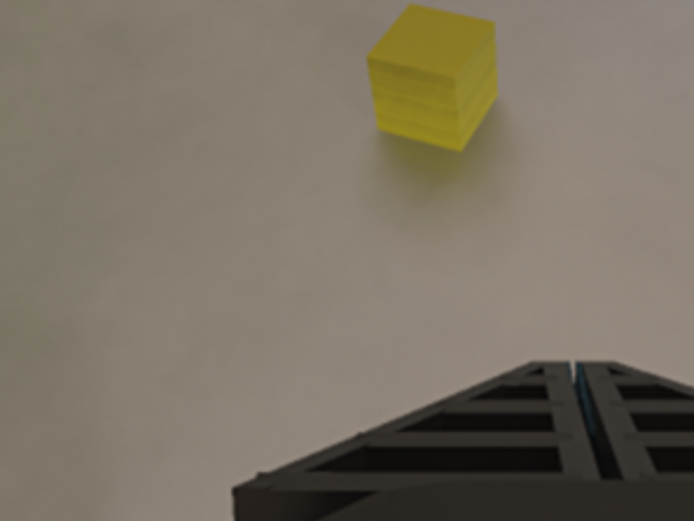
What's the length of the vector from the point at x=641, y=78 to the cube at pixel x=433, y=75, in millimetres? roughly 117 millimetres
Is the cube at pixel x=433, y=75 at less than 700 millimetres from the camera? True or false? true
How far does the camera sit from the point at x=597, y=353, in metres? Roughly 0.376 metres.
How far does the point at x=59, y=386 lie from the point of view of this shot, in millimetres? Close to 406 millimetres.
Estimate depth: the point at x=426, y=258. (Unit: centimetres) Estimated at 42.0 centimetres.
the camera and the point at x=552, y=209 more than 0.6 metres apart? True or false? false
